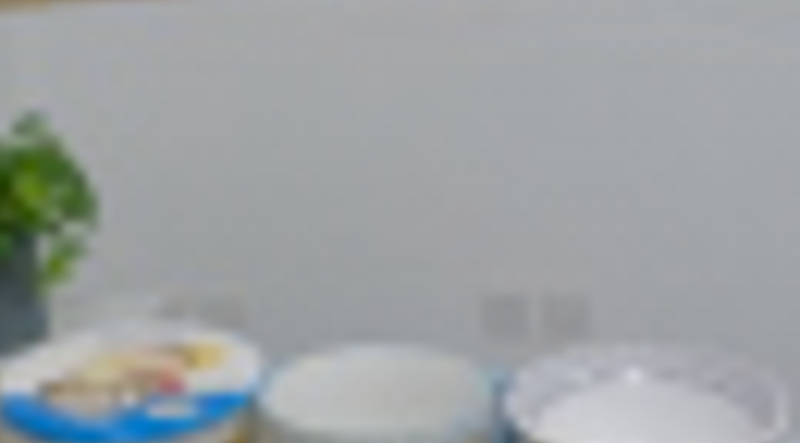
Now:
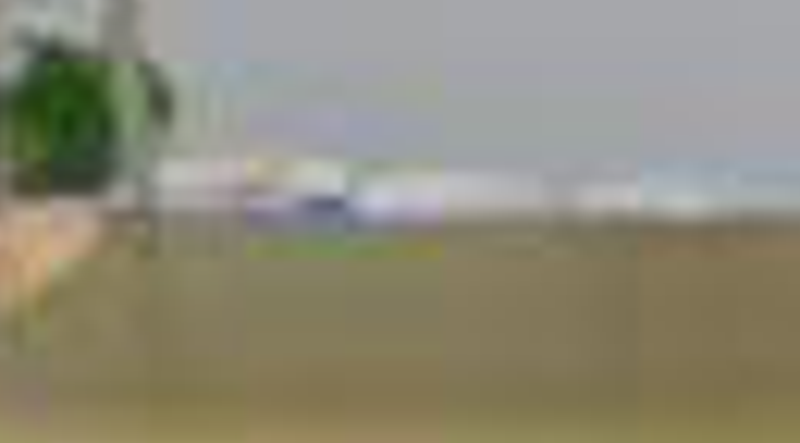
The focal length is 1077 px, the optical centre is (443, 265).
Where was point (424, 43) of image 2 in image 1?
[359, 125]
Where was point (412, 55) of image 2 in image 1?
[346, 138]
